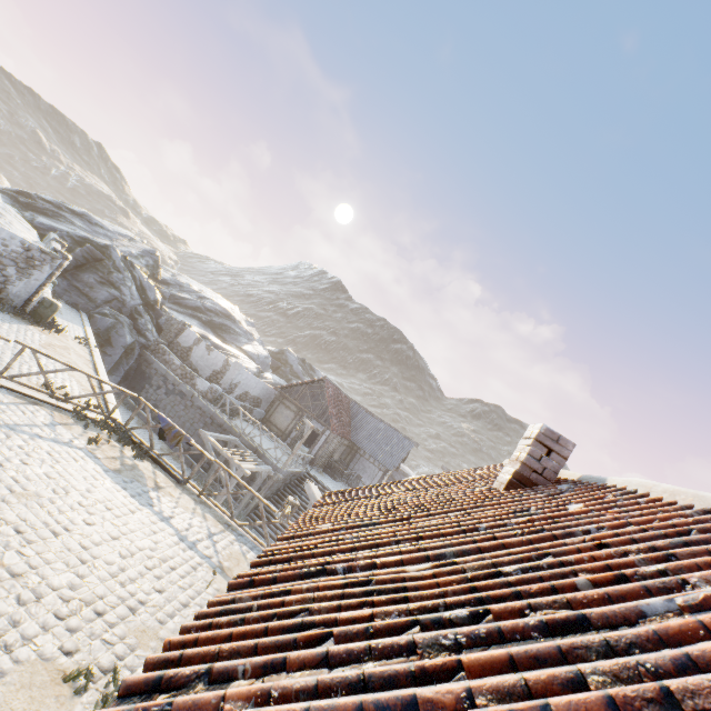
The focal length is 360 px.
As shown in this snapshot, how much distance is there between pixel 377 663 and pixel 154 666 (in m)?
1.30

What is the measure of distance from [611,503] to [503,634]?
8.44 feet

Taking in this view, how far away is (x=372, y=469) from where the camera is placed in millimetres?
30281

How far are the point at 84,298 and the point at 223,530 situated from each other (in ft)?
69.8

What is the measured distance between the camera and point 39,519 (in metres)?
6.49

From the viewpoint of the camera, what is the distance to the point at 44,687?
4.33 metres

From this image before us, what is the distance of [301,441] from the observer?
67.7 feet

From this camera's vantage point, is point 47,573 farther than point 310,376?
No

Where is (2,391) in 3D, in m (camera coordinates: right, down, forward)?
(-9.32, 0.95, 9.39)

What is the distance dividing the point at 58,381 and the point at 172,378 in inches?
478

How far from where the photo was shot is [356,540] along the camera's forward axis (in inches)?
151

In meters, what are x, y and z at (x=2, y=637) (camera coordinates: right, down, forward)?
(-4.48, 3.57, 4.51)

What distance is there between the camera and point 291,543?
4.38 m

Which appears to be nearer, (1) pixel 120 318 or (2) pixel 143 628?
(2) pixel 143 628

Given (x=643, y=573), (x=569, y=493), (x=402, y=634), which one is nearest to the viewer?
(x=402, y=634)

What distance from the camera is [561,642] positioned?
5.30 ft

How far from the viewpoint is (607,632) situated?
170 cm

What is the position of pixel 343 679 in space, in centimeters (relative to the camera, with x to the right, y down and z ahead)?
(-5, 150, 164)

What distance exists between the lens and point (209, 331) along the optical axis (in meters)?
35.4

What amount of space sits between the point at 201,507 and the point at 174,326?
66.4ft

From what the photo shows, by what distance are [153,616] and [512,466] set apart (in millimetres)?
6624

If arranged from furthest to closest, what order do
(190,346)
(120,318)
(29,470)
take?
1. (190,346)
2. (120,318)
3. (29,470)
